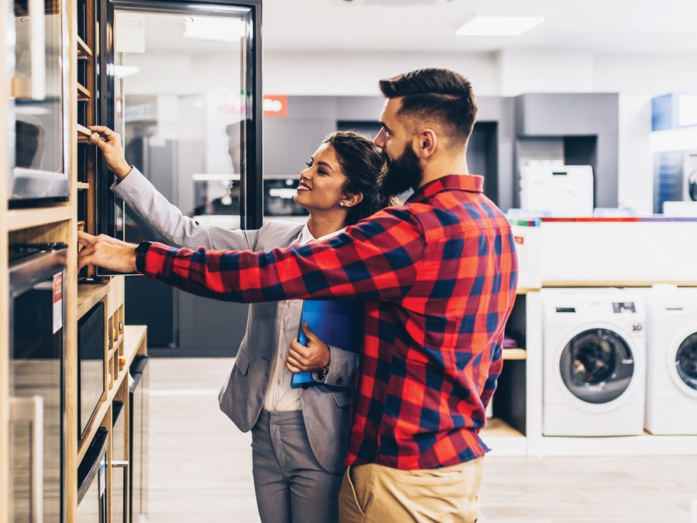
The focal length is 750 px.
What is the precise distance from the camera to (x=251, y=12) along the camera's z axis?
6.08ft

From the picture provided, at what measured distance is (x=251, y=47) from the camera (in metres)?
1.87

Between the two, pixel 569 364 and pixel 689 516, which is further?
pixel 569 364

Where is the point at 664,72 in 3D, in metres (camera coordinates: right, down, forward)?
(3.45, -2.06, 8.18)

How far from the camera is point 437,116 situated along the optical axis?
4.80 feet

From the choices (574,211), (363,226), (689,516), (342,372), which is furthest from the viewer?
(574,211)

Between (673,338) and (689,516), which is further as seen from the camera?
(673,338)

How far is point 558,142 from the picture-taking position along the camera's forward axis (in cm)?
789

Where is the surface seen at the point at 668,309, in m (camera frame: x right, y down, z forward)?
(1.85, 0.28, 4.33)

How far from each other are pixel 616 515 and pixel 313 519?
2138mm

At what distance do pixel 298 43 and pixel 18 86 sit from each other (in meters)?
6.76

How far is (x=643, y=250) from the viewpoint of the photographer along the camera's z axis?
4.57 metres

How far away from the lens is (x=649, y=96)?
7.90 metres

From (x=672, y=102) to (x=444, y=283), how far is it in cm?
691

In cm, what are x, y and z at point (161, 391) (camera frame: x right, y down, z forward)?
(-137, 96, 552)

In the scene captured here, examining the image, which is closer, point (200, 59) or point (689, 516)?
point (689, 516)

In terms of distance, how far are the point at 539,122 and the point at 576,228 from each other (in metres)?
2.89

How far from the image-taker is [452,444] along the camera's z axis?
143 centimetres

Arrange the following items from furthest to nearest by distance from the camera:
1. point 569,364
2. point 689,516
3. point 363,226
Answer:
point 569,364 > point 689,516 > point 363,226

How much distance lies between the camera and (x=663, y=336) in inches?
170

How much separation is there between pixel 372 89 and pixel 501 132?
1.47m

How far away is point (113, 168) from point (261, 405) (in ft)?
2.06

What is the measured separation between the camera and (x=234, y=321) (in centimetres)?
679
